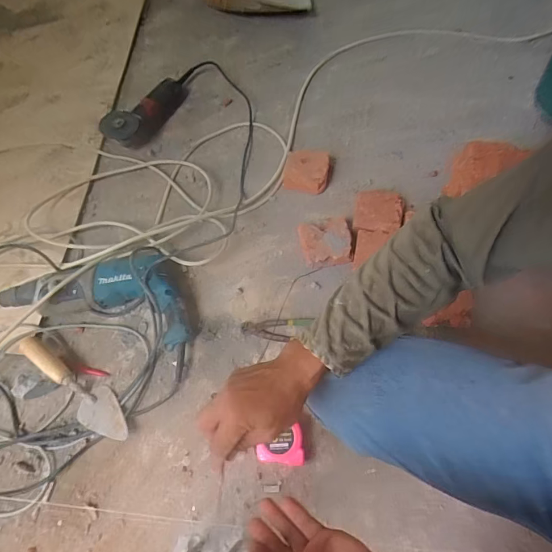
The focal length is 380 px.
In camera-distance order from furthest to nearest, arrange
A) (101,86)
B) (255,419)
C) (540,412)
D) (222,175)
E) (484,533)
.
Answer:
1. (101,86)
2. (222,175)
3. (484,533)
4. (540,412)
5. (255,419)

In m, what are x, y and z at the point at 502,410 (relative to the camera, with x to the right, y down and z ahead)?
(0.254, 0.151, 0.427)

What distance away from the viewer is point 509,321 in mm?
831

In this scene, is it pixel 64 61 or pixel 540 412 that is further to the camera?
pixel 64 61

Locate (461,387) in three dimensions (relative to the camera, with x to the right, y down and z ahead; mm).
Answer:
(214, 128, 437)

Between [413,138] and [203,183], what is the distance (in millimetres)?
565

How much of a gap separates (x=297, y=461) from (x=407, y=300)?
15.78 inches

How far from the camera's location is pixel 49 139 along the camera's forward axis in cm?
96.1

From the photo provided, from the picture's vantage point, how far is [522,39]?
3.817 feet

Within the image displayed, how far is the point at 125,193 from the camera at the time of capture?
91.8 cm

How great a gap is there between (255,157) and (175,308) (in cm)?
44.8

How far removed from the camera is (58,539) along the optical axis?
0.641 m

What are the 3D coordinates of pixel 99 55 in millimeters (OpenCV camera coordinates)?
(-509, -636, 1097)

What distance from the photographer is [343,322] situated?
1.326ft

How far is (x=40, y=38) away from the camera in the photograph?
3.564 ft

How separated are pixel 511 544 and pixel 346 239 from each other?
23.58 inches

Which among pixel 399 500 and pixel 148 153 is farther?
pixel 148 153

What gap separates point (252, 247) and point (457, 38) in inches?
37.62

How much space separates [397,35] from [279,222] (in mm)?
785

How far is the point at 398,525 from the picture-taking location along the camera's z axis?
25.33 inches

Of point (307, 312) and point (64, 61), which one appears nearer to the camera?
point (307, 312)

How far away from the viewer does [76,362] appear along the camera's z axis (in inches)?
29.41

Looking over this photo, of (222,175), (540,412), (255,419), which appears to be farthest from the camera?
(222,175)
